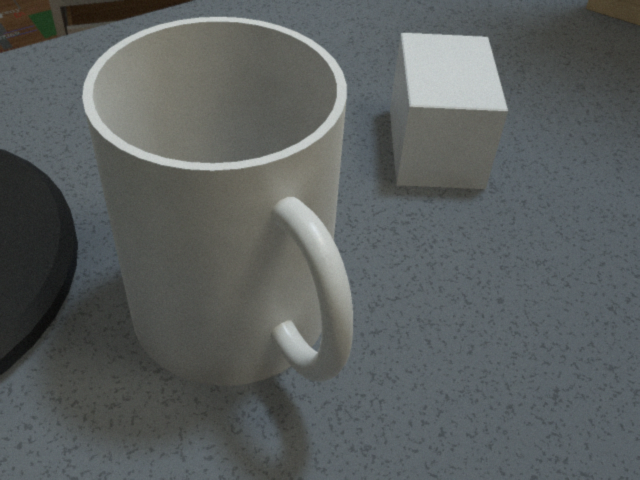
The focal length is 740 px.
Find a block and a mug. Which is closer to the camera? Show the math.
Block: at (445, 111), depth ≈ 33.9 cm
Mug: at (229, 217), depth ≈ 22.1 cm
Depths: 22.1 < 33.9
Closer to the camera: mug
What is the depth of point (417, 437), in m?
0.276
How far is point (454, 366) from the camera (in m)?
0.299
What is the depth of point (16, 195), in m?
0.329
